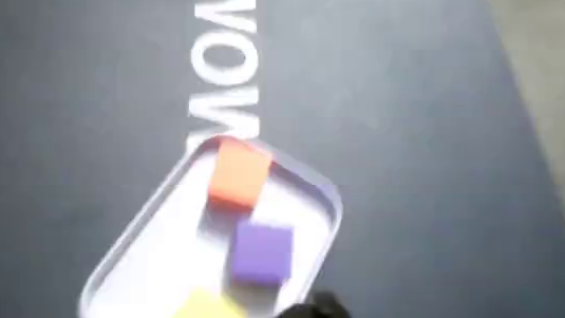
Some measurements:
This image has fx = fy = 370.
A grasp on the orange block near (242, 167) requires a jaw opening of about 0.02 m.
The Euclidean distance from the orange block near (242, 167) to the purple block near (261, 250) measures 0.04 m.
